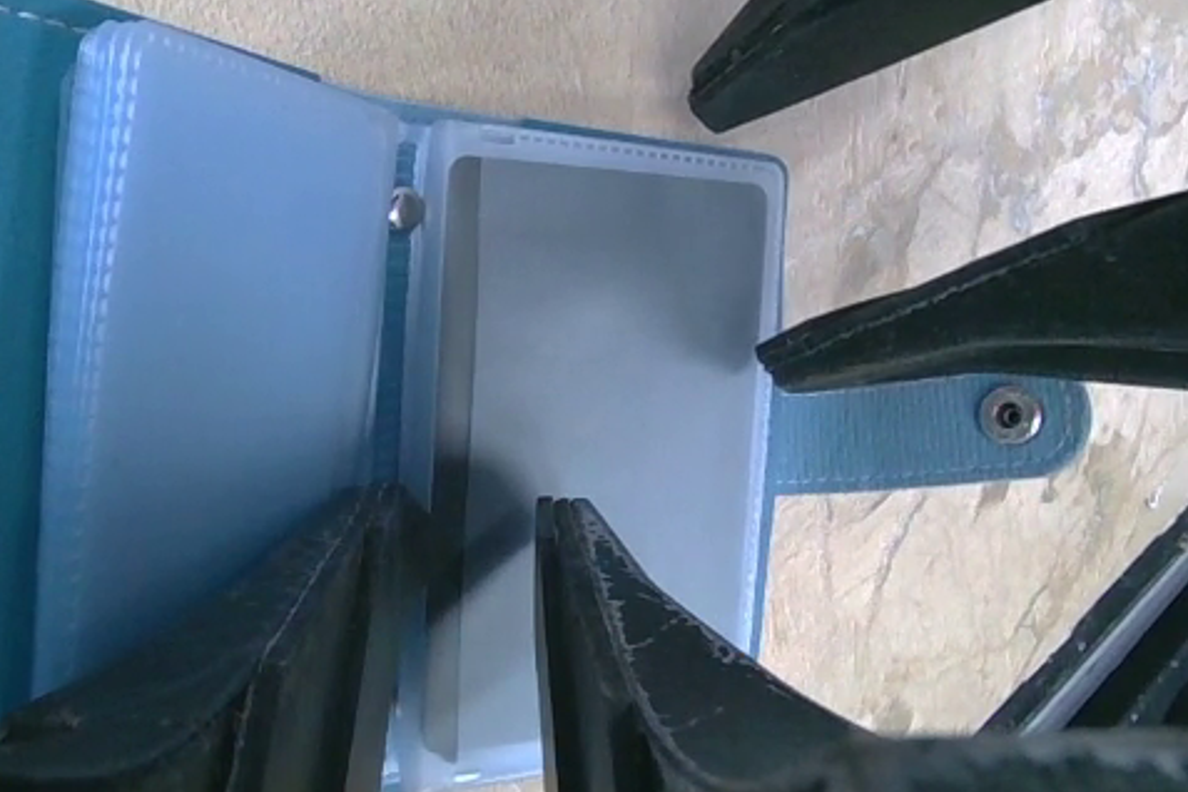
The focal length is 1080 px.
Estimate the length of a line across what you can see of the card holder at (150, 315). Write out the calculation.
Physical span ~ 9.6 cm
Edges: (419, 789), (493, 121)
Span in pixels = sqrt((493 - 419)**2 + (789 - 121)**2) = 672 px
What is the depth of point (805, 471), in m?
0.18
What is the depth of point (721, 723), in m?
0.07
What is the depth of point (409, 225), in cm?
14.7
